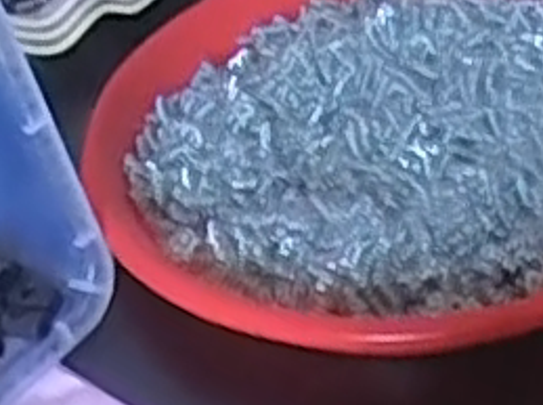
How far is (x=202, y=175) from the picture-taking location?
46.0 centimetres

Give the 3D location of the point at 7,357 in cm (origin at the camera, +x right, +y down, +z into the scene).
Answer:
(-8.5, 5.0, 41.2)

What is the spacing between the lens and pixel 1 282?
1.405 ft

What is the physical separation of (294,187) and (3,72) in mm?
113

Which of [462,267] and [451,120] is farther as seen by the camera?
[451,120]

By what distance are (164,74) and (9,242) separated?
11.2 centimetres

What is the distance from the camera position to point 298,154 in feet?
1.523

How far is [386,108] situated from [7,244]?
0.146 metres

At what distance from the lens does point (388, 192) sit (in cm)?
43.3

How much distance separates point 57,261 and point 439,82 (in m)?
0.154

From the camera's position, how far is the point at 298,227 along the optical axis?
0.425 meters

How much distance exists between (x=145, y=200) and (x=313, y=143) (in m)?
0.065

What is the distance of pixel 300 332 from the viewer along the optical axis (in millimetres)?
380

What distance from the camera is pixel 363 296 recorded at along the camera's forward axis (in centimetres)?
40.5

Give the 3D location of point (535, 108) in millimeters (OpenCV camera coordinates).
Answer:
(96, -34, 442)

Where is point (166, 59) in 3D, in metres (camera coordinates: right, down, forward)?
(-0.043, -0.059, 0.515)

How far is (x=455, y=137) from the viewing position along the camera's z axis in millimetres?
441

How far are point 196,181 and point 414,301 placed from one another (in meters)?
0.101

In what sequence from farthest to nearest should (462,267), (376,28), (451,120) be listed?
(376,28), (451,120), (462,267)

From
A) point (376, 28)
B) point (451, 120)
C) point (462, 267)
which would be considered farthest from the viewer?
point (376, 28)

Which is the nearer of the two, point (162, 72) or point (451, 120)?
point (451, 120)

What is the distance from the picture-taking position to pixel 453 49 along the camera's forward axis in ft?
1.574
